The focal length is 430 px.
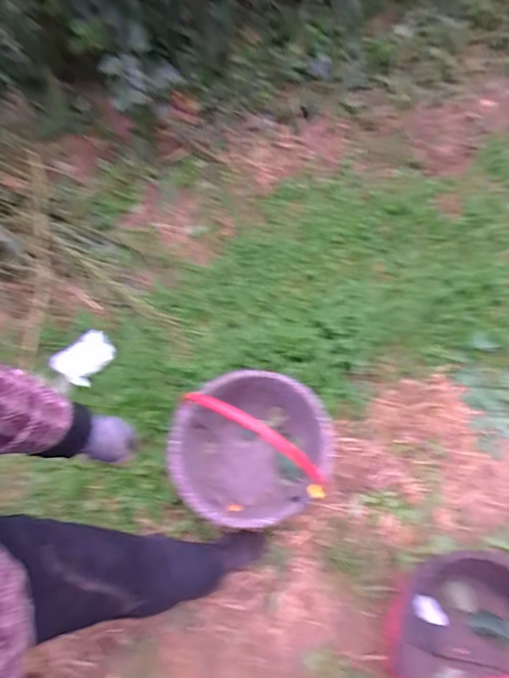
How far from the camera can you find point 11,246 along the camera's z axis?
5.415 feet

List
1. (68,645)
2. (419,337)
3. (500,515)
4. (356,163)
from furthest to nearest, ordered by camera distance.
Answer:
(356,163) > (419,337) > (500,515) > (68,645)

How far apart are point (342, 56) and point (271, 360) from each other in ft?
5.268

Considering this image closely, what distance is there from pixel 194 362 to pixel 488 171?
4.564ft

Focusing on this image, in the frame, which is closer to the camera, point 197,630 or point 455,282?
point 197,630

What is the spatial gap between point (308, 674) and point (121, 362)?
0.977 meters

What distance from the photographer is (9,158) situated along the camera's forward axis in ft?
6.375

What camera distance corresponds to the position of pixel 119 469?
3.969ft

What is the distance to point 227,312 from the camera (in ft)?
4.794

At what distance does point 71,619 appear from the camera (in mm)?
576

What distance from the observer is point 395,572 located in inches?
40.46

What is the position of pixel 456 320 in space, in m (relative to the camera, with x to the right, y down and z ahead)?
(0.626, -0.055, 1.352)

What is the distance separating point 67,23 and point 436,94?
1.545 metres

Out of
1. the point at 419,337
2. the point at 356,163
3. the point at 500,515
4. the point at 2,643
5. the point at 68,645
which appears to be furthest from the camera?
the point at 356,163

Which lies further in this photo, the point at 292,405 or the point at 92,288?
the point at 92,288

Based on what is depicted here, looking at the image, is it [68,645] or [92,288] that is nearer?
[68,645]

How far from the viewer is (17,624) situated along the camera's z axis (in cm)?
36.0

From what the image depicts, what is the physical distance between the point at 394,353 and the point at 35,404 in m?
1.090

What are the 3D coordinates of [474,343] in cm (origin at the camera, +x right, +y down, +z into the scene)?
(67.6, 1.6, 133.3)

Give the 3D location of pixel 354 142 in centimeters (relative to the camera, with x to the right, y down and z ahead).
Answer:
(41.5, -81.3, 184.6)

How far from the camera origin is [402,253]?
4.983 ft

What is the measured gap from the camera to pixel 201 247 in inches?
64.31

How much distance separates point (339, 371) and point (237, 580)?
61.5 centimetres
